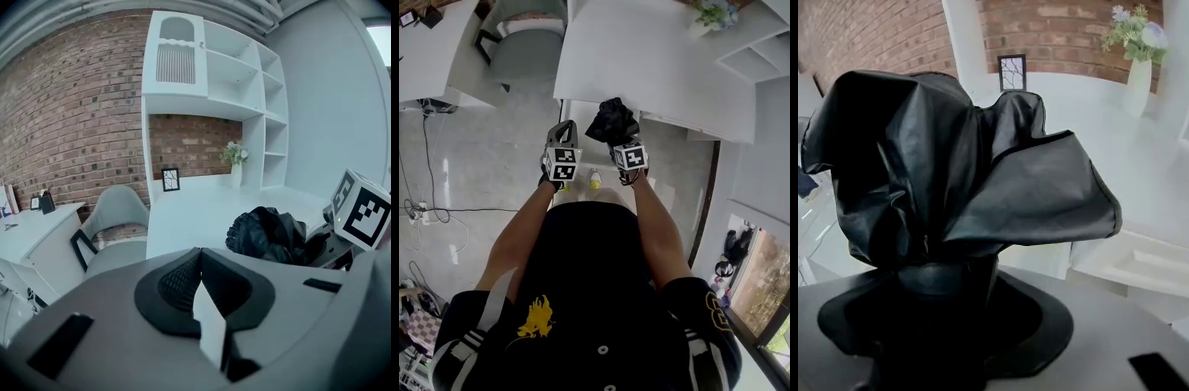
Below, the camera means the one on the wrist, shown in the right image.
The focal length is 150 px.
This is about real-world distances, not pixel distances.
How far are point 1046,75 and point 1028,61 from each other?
0.121 metres

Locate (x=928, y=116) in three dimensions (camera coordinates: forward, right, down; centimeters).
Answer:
(5.9, -2.8, -3.5)

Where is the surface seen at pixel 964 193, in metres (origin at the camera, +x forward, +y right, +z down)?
(0.079, -0.015, -0.001)

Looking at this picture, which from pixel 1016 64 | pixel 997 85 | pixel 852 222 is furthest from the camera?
pixel 997 85

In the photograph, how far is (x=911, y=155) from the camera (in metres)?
0.061

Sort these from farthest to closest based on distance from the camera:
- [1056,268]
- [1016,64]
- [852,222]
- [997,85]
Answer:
[997,85] > [1016,64] > [1056,268] > [852,222]

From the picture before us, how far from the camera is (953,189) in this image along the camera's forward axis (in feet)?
0.248

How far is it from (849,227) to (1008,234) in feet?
0.279

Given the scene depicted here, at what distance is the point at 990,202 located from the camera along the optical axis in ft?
0.243

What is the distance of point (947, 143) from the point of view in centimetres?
6.9

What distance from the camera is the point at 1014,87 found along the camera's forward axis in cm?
56.8

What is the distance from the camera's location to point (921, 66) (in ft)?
2.111

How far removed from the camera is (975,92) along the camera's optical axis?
0.503 meters

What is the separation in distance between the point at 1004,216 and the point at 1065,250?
24.9cm

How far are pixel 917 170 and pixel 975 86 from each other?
1.892ft

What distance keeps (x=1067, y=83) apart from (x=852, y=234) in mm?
733

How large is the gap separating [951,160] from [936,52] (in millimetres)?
909

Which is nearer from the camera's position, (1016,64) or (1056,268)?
(1056,268)

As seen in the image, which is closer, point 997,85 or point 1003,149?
point 1003,149

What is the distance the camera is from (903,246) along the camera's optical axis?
0.072 metres

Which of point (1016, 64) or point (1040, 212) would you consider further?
point (1016, 64)

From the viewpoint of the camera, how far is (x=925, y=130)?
60mm

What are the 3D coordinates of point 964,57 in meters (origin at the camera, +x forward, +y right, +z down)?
(0.390, -0.064, -0.443)
